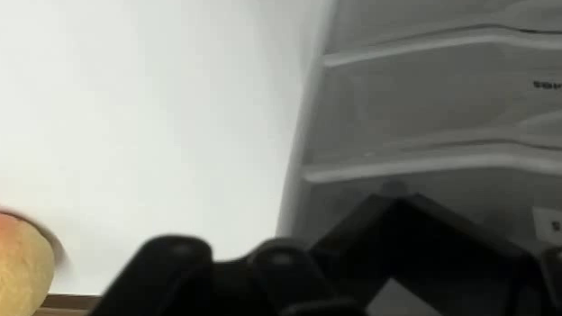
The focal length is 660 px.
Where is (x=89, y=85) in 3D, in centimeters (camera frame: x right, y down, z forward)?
(-9.8, -3.7, 33.7)

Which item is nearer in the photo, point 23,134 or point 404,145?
point 404,145

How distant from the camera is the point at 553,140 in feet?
0.567

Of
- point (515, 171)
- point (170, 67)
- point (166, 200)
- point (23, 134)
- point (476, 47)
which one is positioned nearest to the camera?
point (515, 171)

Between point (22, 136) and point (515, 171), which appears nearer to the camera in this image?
point (515, 171)

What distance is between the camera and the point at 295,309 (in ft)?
0.335

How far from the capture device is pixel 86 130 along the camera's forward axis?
36.3 centimetres

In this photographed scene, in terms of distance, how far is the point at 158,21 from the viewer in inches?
11.89

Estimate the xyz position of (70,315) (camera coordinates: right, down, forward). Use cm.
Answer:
(-22.5, 16.9, 69.6)

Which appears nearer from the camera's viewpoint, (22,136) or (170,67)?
(170,67)

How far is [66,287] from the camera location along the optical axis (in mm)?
494

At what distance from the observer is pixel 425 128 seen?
0.187m

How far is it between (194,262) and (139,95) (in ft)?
0.771

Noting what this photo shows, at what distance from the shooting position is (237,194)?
0.382 meters

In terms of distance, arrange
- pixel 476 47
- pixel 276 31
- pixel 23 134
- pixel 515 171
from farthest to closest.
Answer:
pixel 23 134
pixel 276 31
pixel 476 47
pixel 515 171

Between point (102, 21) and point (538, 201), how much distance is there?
0.216 metres

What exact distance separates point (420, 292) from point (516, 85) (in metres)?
0.077

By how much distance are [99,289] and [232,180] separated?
181mm

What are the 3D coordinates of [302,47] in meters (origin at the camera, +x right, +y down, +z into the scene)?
(0.009, -0.050, 0.300)

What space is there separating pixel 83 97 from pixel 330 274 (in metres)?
0.254

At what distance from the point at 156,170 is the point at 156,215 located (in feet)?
0.142

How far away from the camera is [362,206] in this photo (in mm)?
150

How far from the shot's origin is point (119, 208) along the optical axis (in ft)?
1.342
